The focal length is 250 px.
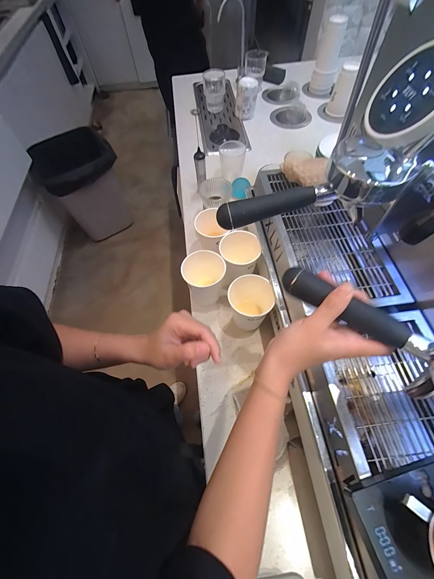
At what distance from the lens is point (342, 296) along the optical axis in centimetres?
23.8

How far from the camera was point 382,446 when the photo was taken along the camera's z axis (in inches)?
11.79

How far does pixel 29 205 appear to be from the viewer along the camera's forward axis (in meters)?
1.421

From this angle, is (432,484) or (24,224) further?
(24,224)

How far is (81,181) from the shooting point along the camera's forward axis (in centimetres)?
131.8

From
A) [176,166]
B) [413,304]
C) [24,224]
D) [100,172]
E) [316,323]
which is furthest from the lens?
[24,224]

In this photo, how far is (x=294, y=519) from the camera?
38.6cm

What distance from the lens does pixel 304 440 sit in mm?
418

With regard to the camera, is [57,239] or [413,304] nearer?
[413,304]

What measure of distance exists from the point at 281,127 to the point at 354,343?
923 millimetres

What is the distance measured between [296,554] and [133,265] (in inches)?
56.89

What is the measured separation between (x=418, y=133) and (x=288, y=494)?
0.523m

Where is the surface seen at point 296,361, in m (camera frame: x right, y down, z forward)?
(0.078, 0.071, 0.244)

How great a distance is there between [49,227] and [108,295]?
553 mm

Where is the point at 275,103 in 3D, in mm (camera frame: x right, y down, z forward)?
(233, -742, 1008)

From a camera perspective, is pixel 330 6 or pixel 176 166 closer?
pixel 176 166

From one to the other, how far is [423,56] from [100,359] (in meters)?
0.467

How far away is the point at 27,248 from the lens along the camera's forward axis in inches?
60.24

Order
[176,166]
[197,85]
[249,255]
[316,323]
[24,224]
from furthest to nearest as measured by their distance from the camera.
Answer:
[24,224] → [197,85] → [176,166] → [249,255] → [316,323]

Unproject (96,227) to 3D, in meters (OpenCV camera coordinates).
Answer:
(-0.774, -0.399, 1.594)

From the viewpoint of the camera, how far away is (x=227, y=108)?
3.222 ft

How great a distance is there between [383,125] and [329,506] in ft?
1.673

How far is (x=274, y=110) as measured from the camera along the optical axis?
37.06 inches
